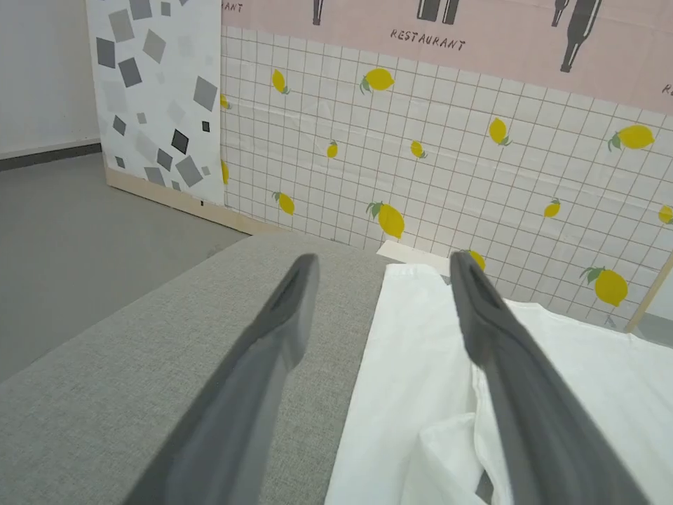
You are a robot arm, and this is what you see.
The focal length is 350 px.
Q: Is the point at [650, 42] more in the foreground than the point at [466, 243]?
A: Yep.
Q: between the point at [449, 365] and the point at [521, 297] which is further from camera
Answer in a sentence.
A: The point at [521, 297] is further.
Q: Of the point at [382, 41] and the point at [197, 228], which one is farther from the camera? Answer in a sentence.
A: The point at [197, 228] sits farther back.
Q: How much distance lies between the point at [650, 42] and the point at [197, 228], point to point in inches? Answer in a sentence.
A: The distance is about 52.4 in.
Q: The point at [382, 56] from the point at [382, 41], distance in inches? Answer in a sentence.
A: That's roughly 1.3 in.
